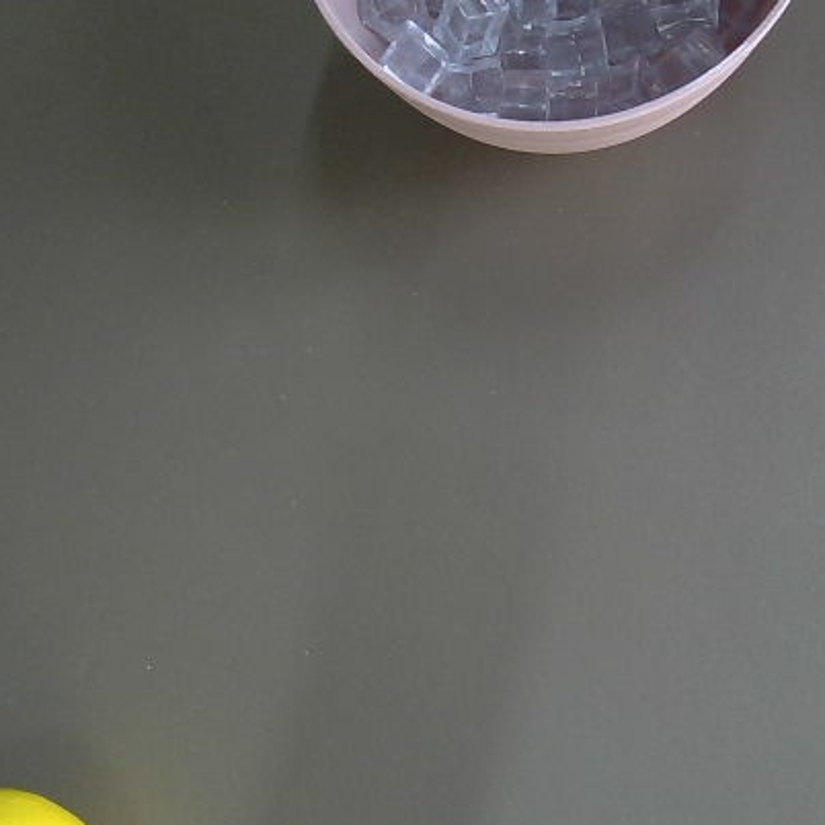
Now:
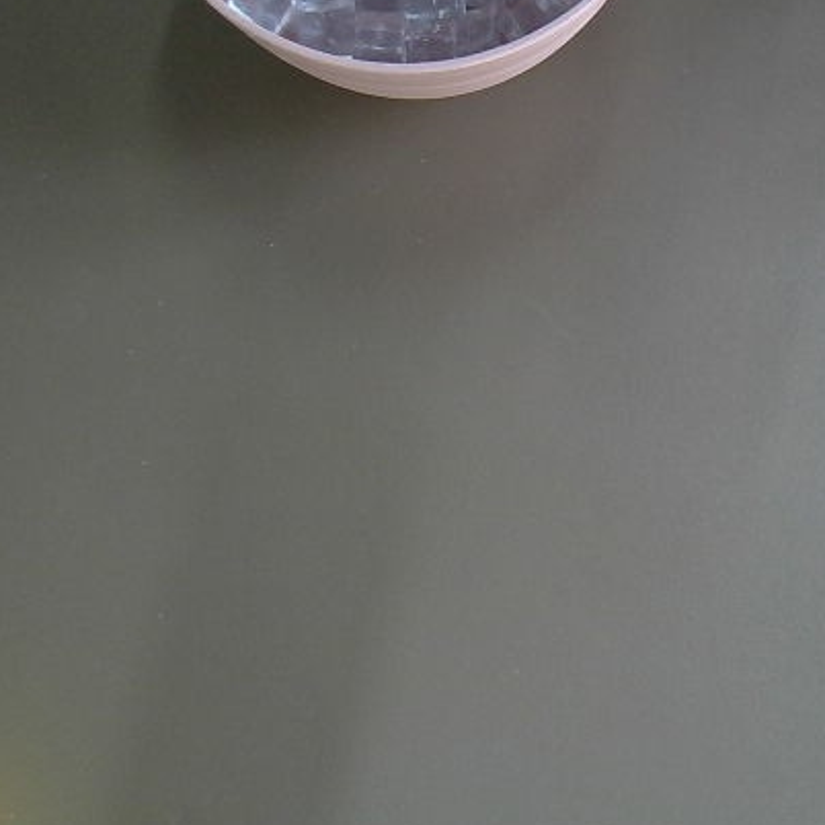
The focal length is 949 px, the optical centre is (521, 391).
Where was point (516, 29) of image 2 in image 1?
[658, 84]
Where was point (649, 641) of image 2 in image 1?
[789, 694]
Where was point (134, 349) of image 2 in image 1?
[285, 394]
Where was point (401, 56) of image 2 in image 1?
[545, 113]
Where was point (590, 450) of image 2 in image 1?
[727, 498]
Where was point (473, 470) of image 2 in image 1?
[609, 516]
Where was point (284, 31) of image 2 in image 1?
[433, 92]
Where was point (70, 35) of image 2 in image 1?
[230, 98]
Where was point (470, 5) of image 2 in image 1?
[613, 61]
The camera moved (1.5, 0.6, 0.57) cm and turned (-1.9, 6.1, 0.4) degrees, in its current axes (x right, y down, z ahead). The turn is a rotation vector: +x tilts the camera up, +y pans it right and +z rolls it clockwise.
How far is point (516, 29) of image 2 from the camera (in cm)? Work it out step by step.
Match in image 1: (658, 84)
Lens distortion: small
With the camera's turn undone = (658, 84) rotated by (1.9, -6.1, -0.4) degrees = (555, 51)
Disparity in x = 555 - 516 = 39 px
Pixels from centre = 555 - 521 = 34 px
Depth = (focal length * move right - pixels from centre * move ahead) / disparity = (949 * 1.5 - 34 * 0.57) / 39 = (1423.5 - 19.38) / 39 = 1404.12 / 39 = 36.0 cm
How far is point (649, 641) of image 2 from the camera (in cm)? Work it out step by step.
Match in image 1: (789, 694)
Lens distortion: small
With the camera's turn undone = (789, 694) rotated by (1.9, -6.1, -0.4) degrees = (683, 651)
Disparity in x = 683 - 649 = 34 px
Pixels from centre = 683 - 521 = 162 px
Depth = (focal length * move right - pixels from centre * move ahead) / disparity = (949 * 1.5 - 162 * 0.57) / 34 = (1423.5 - 92.34) / 34 = 1331.16 / 34 = 39.2 cm
